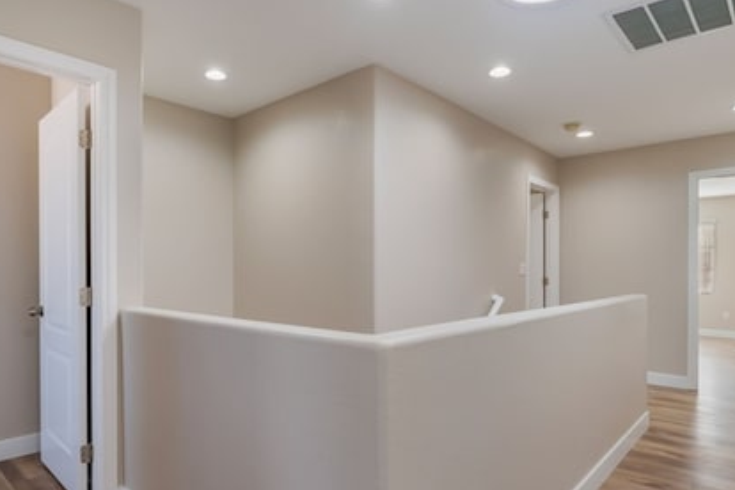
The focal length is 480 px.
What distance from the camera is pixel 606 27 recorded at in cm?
271

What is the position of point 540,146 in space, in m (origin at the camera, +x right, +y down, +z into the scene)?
(1.85, -1.03, 5.27)

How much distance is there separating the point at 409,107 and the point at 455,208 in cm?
91

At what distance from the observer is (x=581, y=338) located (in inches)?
91.6

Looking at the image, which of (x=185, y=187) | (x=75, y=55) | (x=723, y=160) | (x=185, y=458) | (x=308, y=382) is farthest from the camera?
(x=723, y=160)

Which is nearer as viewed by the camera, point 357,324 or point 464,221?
point 357,324

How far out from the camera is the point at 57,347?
8.40 feet

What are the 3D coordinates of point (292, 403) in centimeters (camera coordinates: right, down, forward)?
(-22, 47, 137)

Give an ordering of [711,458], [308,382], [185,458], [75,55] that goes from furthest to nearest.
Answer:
1. [711,458]
2. [75,55]
3. [185,458]
4. [308,382]

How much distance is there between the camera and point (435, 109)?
370 cm

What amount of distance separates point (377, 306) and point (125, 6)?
210 cm

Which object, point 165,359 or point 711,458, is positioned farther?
point 711,458

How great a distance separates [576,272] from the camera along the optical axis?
560 centimetres

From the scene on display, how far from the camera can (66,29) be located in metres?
2.22

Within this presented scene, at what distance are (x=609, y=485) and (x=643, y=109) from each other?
118 inches

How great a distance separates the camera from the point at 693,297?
479 centimetres

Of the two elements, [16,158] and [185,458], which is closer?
[185,458]

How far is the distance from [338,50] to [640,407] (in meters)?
3.13

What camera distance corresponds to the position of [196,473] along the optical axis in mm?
1765

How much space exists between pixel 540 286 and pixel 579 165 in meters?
1.46

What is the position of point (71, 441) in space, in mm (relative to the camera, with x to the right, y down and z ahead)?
(-1487, 990, 2339)

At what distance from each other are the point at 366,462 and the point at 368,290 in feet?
6.28

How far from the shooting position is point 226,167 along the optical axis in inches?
165
